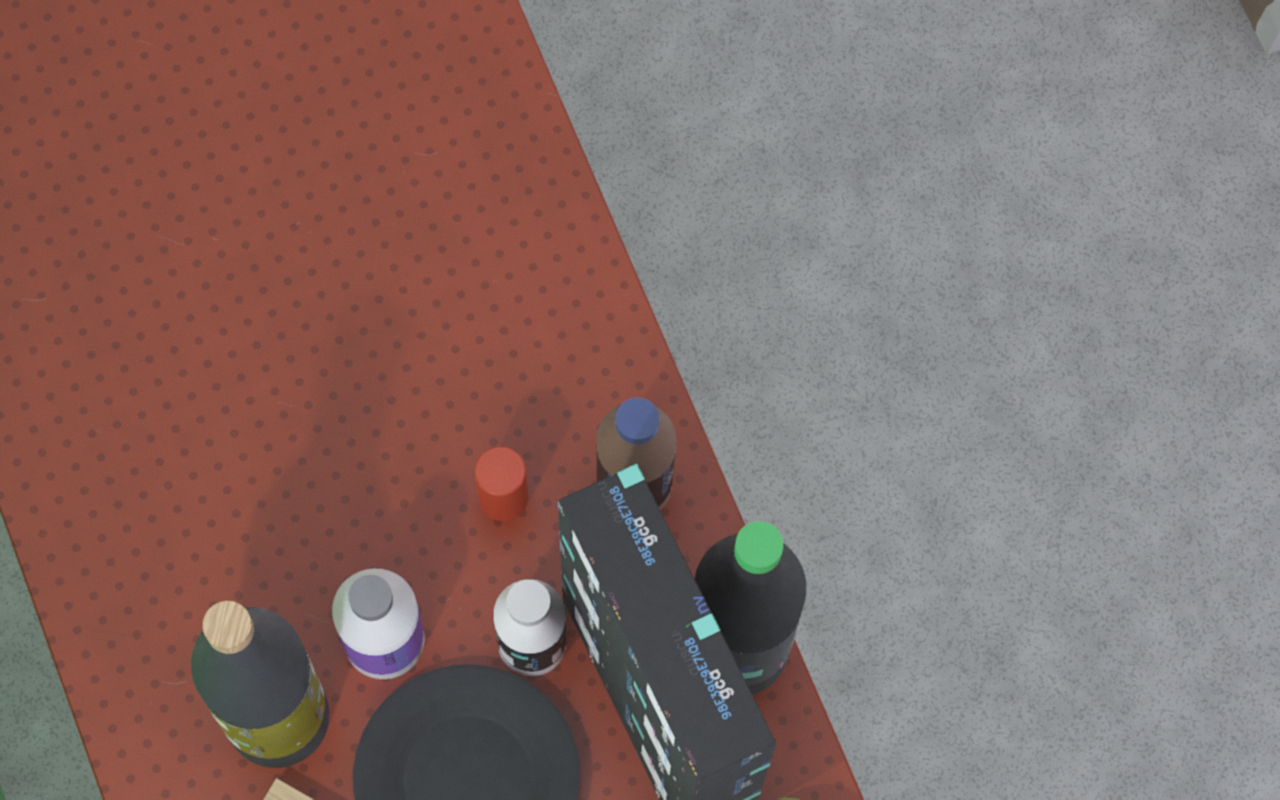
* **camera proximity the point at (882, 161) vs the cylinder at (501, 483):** The cylinder at (501, 483)
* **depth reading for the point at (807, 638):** 3.1 meters
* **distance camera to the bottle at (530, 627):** 2.0 meters
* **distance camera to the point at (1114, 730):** 3.1 meters
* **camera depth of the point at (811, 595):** 3.1 meters
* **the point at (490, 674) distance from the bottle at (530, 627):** 0.1 meters
